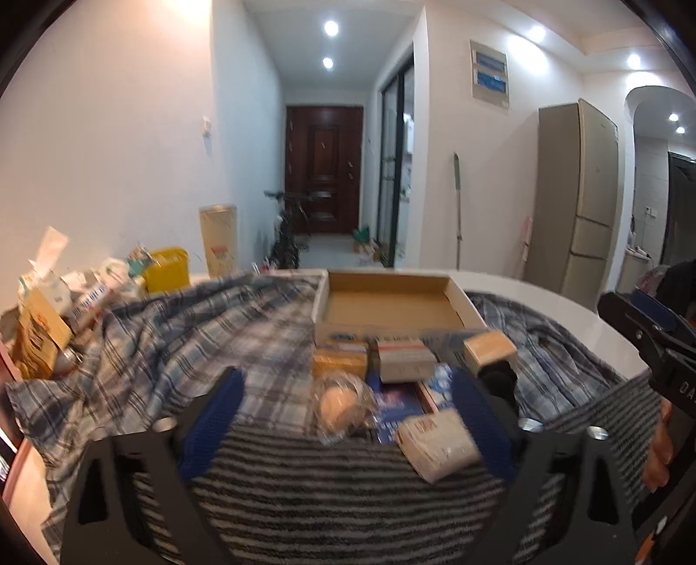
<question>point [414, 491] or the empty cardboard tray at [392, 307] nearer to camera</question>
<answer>Point [414, 491].</answer>
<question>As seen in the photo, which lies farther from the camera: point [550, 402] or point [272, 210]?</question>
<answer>Point [272, 210].</answer>
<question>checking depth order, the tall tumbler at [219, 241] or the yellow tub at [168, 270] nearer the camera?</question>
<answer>The yellow tub.</answer>
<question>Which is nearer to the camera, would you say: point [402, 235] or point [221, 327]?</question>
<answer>Point [221, 327].</answer>
